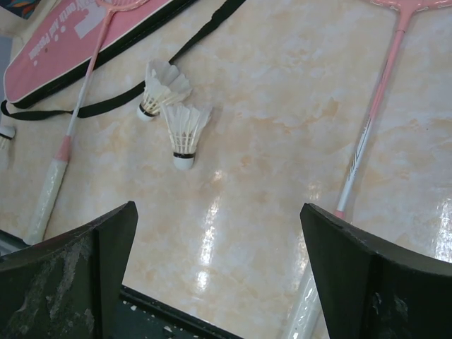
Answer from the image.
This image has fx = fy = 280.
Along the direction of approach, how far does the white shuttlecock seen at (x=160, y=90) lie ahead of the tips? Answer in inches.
8.6
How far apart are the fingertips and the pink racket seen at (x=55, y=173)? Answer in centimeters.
43.4
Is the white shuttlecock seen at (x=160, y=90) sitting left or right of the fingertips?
left
